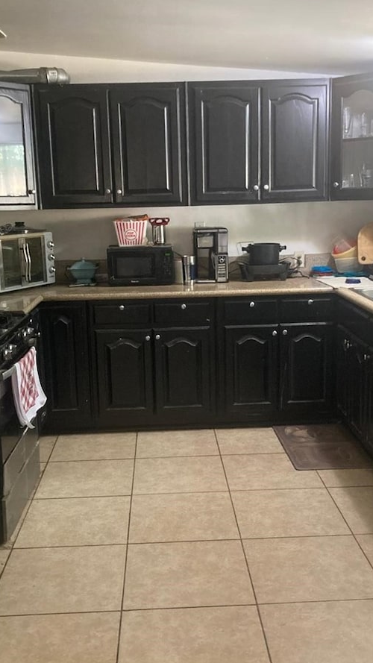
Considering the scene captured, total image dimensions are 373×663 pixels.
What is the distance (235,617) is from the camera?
2406mm

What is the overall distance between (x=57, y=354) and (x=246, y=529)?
170 centimetres

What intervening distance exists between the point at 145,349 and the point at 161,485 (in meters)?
0.95

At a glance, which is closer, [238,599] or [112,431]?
[238,599]

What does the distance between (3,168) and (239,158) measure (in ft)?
4.72

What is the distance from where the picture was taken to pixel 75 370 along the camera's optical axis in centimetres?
416

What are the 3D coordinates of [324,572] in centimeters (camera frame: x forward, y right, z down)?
(267, 54, 95)

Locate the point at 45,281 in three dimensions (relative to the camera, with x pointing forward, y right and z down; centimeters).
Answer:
(435, -90, -32)

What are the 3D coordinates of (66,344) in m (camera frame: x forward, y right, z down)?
(4.13, -0.73, 0.08)

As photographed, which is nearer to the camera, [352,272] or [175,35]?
[175,35]

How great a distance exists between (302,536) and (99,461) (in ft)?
4.48

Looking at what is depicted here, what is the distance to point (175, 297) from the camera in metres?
4.11

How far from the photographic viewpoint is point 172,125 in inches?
166

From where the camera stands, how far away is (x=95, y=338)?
4.14m

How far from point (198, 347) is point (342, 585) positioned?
1898 millimetres

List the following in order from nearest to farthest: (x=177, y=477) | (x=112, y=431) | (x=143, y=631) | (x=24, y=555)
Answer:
(x=143, y=631) → (x=24, y=555) → (x=177, y=477) → (x=112, y=431)

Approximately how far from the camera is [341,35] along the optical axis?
3.51m

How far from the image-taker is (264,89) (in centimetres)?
419

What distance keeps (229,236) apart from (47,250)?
1.25 meters

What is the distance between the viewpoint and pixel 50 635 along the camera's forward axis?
7.63 ft

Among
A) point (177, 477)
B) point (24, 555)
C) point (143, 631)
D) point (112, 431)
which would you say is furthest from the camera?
point (112, 431)

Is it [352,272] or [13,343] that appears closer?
[13,343]

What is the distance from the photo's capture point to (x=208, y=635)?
231 cm
